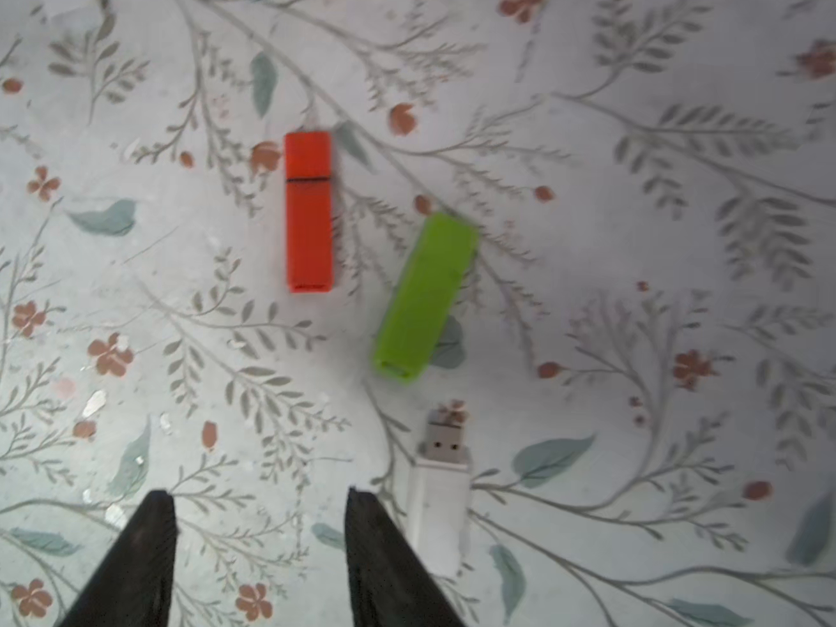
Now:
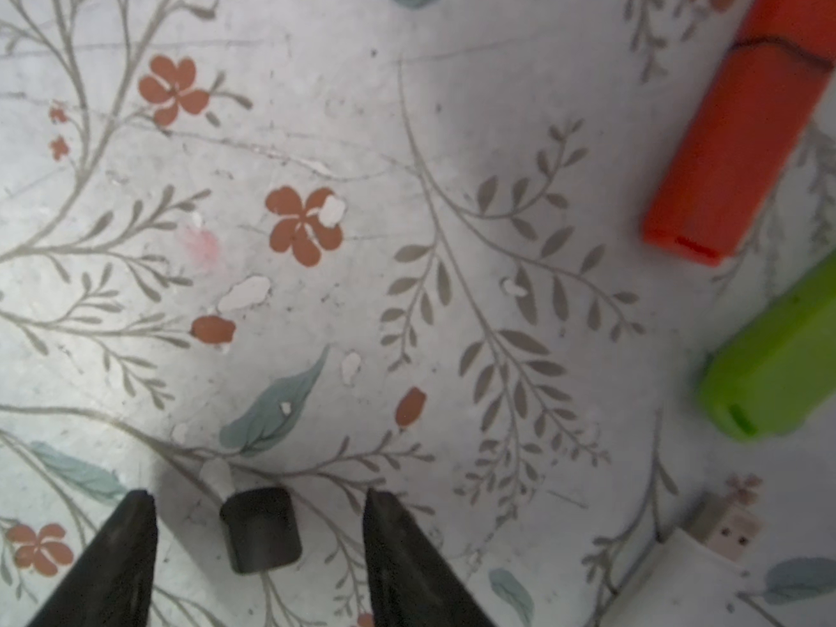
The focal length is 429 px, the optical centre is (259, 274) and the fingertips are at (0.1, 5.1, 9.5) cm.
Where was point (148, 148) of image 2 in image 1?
[24, 348]
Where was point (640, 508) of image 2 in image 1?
[389, 449]
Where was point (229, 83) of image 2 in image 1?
[52, 304]
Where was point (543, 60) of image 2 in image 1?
[196, 229]
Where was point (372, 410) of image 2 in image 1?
[188, 444]
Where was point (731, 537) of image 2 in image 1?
[444, 447]
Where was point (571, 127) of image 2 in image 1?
[226, 252]
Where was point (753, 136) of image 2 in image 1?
[306, 224]
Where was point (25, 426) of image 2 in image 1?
[5, 520]
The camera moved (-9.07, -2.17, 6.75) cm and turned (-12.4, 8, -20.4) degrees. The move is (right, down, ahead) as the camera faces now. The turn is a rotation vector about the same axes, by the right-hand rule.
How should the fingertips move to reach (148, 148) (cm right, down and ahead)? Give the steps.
Same point in image 1: (24, 348)
Lens distortion: small
Corrected for the turn = (24, 348) rotated by (12.4, -8, 20.4) degrees = (-58, 152)
Disparity in x = -58 - 148 = -206 px
Pixels from centre = -58 - 259 = -317 px
Depth = (focal length * move right - pixels from centre * move ahead) / disparity = (429 * (-9.07) - (-317) * 6.75) / (-206) = (-3891.03 - (-2139.75)) / (-206) = -1751.28 / (-206) = 8.5 cm
Right of the camera ~ -2.2 cm
Down from the camera ~ -2.3 cm
Offset = (right, down, depth) - fingertips = (-2.2, -2.3, 8.5) - (0.1, 5.1, 9.5) = (-2.3, -7.4, -1.0) cm
Between the fingers? no
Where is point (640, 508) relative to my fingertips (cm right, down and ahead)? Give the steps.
Same point in image 1: (389, 449)
Lens distortion: small
Corrected for the turn = (389, 449) rotated by (12.4, -8, 20.4) degrees = (274, 368)
Disparity in x = 274 - 640 = -366 px
Pixels from centre = 274 - 259 = 15 px
Depth = (focal length * move right - pixels from centre * move ahead) / disparity = (429 * (-9.07) - 15 * 6.75) / (-366) = (-3891.03 - 101.25) / (-366) = -3992.28 / (-366) = 10.9 cm
Right of the camera ~ 9.7 cm
Down from the camera ~ 5.6 cm
Offset = (right, down, depth) - fingertips = (9.7, 5.6, 10.9) - (0.1, 5.1, 9.5) = (9.6, 0.5, 1.4) cm
Between the fingers? no
